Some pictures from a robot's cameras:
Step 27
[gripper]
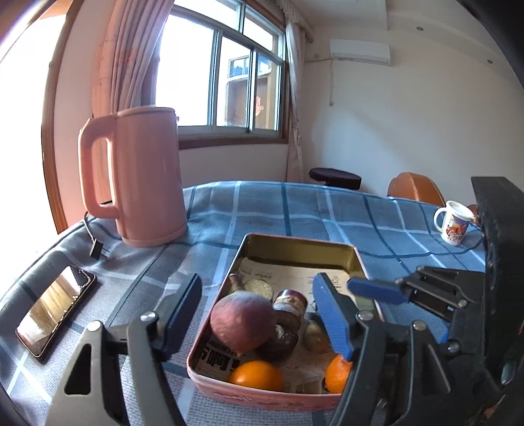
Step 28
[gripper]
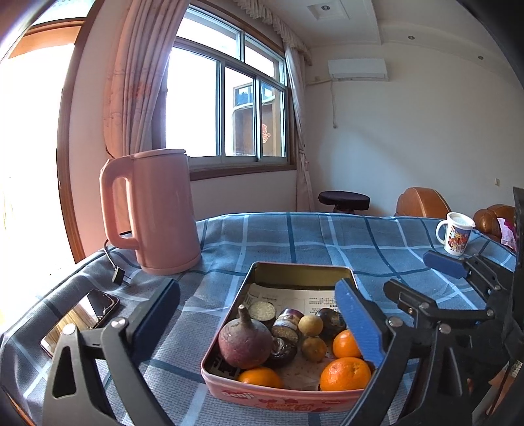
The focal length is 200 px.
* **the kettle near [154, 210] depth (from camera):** 31.6 cm
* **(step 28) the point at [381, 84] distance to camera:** 167.4 cm
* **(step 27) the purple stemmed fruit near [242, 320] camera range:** 12.2 cm
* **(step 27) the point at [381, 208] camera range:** 42.4 cm
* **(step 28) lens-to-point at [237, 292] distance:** 29.5 cm
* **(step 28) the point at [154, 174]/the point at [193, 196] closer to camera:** The point at [154, 174]
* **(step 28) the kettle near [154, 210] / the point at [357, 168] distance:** 249.9 cm
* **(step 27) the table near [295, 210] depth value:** 40.4 cm
